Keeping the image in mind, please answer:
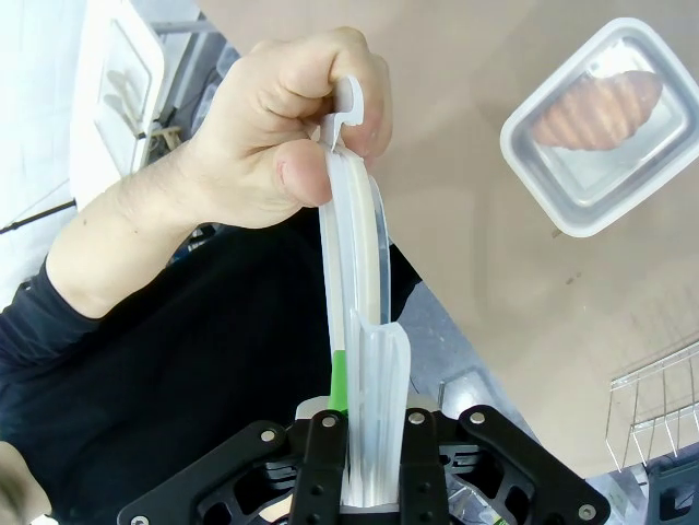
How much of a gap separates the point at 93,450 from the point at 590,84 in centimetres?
61.2

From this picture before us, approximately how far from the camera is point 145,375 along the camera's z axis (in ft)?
1.307

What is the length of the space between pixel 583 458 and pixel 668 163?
0.438 metres

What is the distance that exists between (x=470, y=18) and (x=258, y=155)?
323 mm

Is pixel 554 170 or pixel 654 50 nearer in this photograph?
pixel 654 50

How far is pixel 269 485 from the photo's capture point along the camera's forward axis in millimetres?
96

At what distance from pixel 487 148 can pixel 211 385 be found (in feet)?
1.365

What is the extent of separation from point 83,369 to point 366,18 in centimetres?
53.1

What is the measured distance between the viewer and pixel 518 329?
0.468 m

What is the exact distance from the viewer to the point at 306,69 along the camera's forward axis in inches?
5.86

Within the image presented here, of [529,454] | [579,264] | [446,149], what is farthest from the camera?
[446,149]

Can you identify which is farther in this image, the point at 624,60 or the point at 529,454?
the point at 624,60

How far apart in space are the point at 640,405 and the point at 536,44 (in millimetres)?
447

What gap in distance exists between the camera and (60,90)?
4.192 ft

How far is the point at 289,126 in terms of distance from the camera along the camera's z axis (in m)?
0.169

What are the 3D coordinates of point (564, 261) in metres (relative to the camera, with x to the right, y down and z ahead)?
(0.238, -0.003, 0.399)

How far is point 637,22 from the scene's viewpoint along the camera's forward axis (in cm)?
21.0

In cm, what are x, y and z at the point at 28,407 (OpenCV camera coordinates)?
(-36.5, 16.2, 31.9)

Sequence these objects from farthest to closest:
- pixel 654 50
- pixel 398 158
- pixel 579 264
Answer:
pixel 398 158
pixel 579 264
pixel 654 50

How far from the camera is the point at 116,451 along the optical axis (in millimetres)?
344

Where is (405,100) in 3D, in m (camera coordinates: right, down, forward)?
(0.065, -0.194, 0.440)

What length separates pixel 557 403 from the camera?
469mm

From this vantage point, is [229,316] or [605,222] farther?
[229,316]
